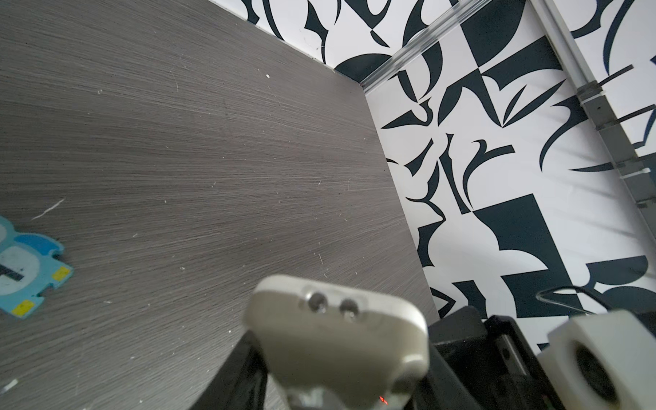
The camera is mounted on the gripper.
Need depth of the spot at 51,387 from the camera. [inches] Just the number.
7.3
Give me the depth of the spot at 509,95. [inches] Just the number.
22.9
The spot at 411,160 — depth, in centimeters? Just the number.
74.6
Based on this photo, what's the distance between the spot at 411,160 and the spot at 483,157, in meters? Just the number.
0.188
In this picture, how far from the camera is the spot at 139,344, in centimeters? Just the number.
22.3
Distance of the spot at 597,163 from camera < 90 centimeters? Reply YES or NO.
YES.
